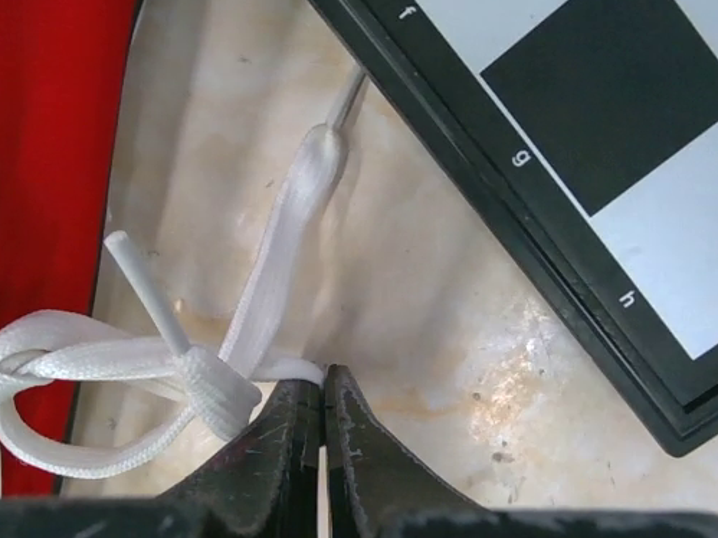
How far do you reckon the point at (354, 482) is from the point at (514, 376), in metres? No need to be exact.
0.08m.
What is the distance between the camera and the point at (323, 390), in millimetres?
122mm.
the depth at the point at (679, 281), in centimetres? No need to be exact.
12cm.
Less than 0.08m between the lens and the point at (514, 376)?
Nope.
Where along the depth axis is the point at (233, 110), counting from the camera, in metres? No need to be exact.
0.15m.
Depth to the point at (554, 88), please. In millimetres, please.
121mm.
